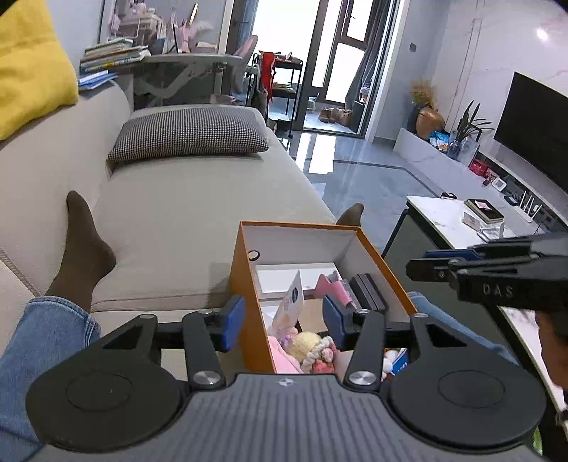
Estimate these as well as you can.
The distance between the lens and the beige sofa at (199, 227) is 533 millimeters.
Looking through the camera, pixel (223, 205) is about 607 millimeters away.
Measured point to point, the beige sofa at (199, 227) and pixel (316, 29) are 1939 millimeters apart.
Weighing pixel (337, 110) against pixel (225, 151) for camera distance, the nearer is pixel (225, 151).
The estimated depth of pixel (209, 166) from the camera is 745 millimeters.
